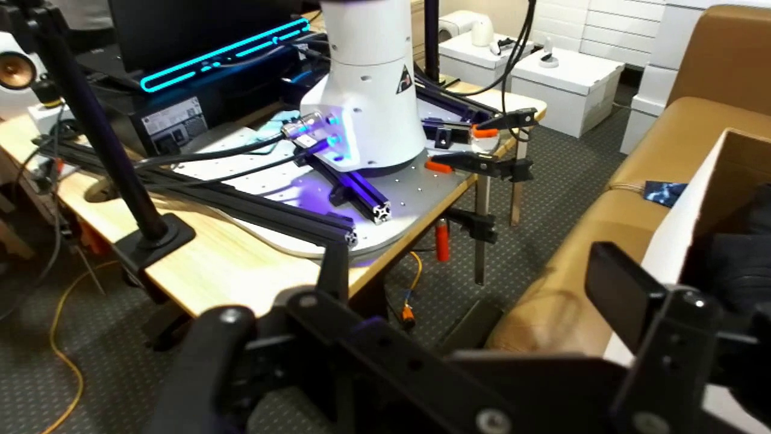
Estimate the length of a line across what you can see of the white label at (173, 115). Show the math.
Real size ≈ 9.7 cm
Edge pixels: (145, 127), (199, 105)
Apparent size = √((199 - 145)² + (127 - 105)²) = 58 px
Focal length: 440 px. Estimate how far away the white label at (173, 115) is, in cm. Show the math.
Distance from the camera = focal length · real size / apparent size = 440 · 9.7 / 58 = 73.6 cm
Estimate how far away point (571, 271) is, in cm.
86.6
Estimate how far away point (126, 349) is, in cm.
131.8
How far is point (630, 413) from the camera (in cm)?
7.2
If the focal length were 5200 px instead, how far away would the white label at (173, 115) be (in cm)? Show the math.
Distance from the camera = focal length · real size / apparent size = 5200 · 9.7 / 58 = 869.7 cm
